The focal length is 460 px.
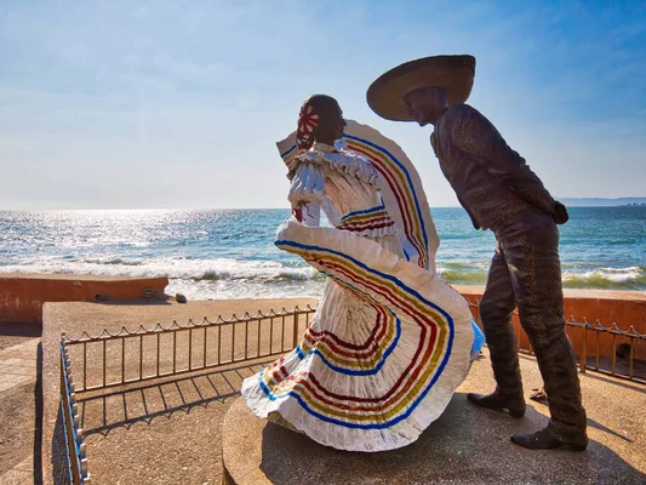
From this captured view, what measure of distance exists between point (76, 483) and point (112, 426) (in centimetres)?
185

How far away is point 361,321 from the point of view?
276cm

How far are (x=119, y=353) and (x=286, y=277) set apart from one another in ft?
46.8

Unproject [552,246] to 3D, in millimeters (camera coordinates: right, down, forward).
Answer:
(1274, 23, 2555)

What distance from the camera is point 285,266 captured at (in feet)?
91.2

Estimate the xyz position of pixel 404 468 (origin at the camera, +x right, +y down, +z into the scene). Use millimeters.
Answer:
(446, 1241, 2525)

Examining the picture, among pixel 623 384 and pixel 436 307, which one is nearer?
pixel 436 307

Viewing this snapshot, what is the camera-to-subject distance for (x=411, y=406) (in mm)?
2511

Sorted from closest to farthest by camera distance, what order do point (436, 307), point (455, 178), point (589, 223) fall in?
1. point (436, 307)
2. point (455, 178)
3. point (589, 223)

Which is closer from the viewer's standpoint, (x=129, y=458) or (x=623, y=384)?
(x=129, y=458)

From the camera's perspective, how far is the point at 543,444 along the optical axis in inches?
104

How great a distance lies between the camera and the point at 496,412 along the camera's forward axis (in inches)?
125

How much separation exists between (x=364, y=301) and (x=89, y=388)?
10.7 ft

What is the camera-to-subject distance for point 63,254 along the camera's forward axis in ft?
127

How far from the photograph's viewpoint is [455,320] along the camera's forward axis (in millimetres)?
2397

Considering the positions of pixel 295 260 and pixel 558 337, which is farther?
pixel 295 260

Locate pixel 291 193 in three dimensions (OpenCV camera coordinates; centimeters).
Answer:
(-17, -26, 247)

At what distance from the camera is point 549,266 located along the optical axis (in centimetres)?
255

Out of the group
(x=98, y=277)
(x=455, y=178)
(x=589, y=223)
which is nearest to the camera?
(x=455, y=178)

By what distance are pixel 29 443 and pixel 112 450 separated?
1384 mm

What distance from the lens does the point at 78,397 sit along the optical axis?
4344 mm

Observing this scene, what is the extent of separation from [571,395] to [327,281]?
1.52 meters

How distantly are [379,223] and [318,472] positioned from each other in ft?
4.78
